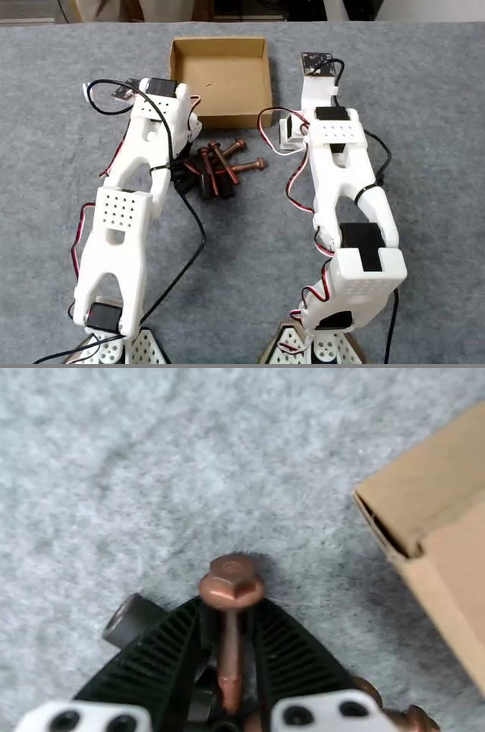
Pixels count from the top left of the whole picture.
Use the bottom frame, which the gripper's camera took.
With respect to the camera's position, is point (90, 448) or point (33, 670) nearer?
point (90, 448)

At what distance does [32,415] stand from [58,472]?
1.9 centimetres

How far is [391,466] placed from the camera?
0.106 m

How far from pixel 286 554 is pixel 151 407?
0.068 m

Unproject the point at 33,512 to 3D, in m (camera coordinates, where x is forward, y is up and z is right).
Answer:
(0.124, 0.012, -0.072)

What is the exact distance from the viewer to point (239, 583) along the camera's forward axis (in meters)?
0.106

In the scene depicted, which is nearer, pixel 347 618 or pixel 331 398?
pixel 331 398

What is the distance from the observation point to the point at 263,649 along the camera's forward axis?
0.100m

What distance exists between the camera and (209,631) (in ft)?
0.392

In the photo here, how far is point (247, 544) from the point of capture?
0.413 ft

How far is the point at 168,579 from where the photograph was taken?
13.2cm

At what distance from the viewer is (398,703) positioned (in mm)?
145

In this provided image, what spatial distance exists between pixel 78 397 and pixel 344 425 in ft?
0.274

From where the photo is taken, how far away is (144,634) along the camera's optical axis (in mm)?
104

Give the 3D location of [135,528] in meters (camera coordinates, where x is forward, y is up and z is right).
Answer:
(0.124, 0.006, -0.035)

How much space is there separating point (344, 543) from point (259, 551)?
3.0 cm

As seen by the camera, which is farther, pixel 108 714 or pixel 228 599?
pixel 228 599
